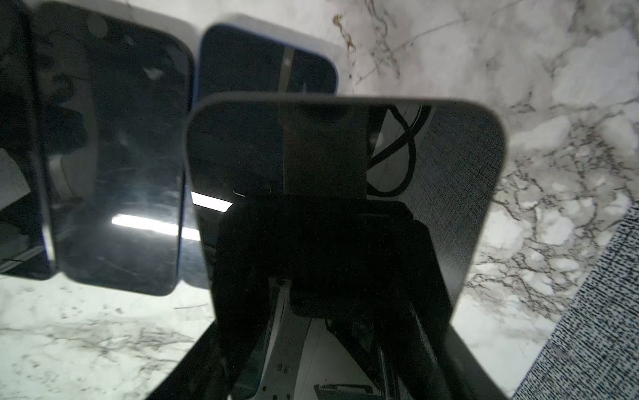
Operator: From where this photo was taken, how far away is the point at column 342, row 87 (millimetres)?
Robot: 127 mm from the camera.
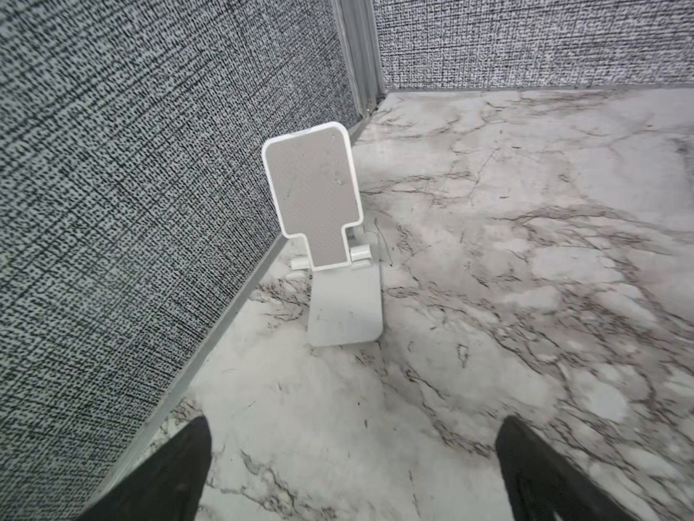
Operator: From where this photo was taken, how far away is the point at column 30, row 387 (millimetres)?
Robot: 229 mm from the camera.
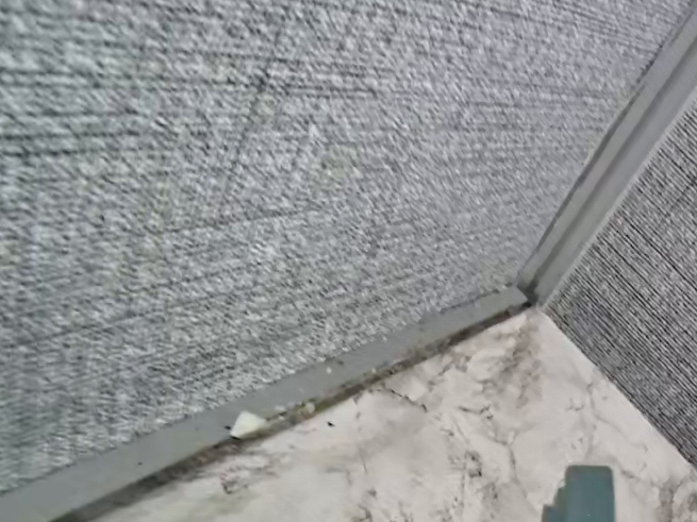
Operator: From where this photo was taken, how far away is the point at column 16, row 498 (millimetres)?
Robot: 378 mm from the camera.
